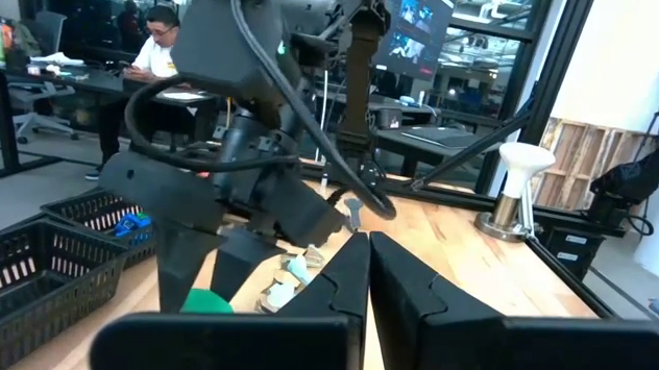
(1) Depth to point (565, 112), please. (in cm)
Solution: roughly 308.0 cm
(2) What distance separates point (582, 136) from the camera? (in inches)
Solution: roughly 124.0 in
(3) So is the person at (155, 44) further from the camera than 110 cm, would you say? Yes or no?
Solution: yes
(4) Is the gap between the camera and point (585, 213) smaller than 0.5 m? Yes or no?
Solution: no
